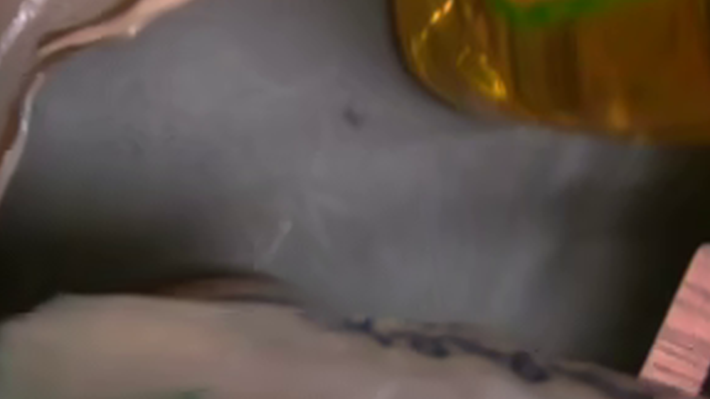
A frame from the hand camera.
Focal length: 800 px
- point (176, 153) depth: 13.3 cm
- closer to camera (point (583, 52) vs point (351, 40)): Point (583, 52)
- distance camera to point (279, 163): 13.9 cm
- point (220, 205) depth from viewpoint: 13.6 cm
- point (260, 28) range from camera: 13.7 cm
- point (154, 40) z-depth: 13.1 cm
